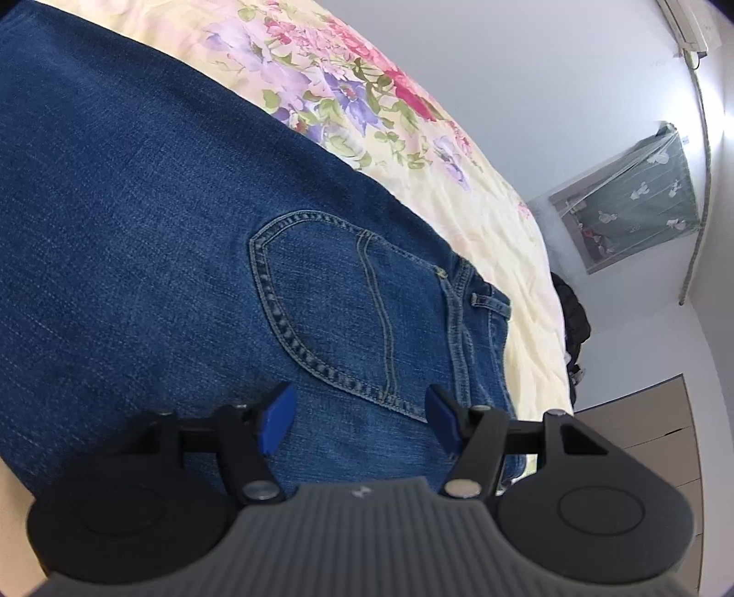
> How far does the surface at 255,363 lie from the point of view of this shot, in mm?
About 156mm
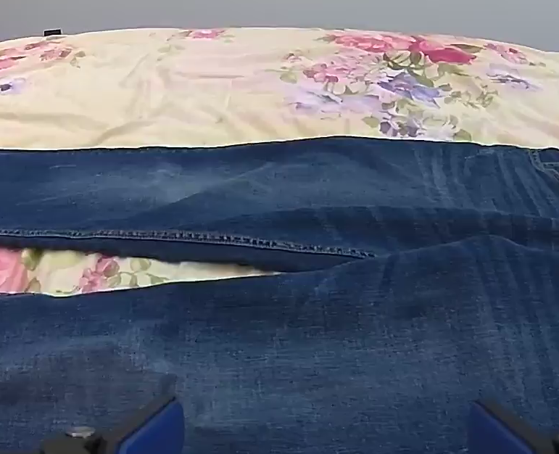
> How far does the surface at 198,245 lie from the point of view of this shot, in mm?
About 472mm
